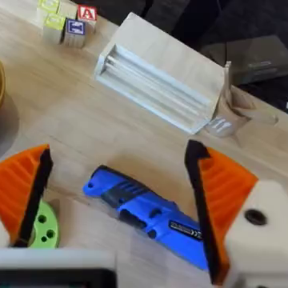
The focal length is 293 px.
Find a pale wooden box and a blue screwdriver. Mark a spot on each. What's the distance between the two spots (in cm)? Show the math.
Pale wooden box: pixel (164, 76), depth: about 43.4 cm
Blue screwdriver: pixel (147, 212), depth: about 34.2 cm
Difference across the image: about 18.3 cm
Depth difference = 43.4 - 34.2 = 9.2 cm
Straight-line distance = sqrt(difference across the image^2 + depth difference^2) = sqrt(18.3^2 + 9.2^2) = 20.5 cm
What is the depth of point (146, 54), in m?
0.44
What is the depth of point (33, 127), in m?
0.40
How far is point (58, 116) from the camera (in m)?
0.41
